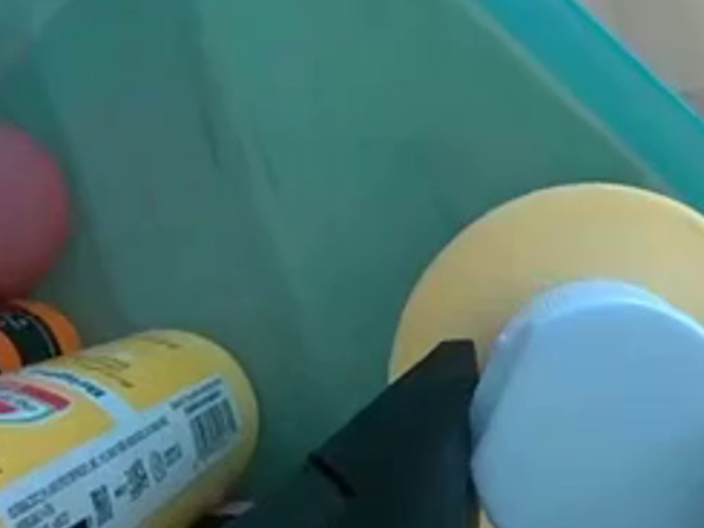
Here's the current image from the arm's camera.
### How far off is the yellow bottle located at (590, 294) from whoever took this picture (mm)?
Around 90mm.

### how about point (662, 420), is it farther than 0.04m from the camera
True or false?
true

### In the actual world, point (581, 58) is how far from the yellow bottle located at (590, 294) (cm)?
I get 15.9cm.

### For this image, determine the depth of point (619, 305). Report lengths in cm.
8.3cm or so.

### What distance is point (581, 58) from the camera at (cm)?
Around 23.5cm.

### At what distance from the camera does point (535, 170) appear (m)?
0.239m from the camera.

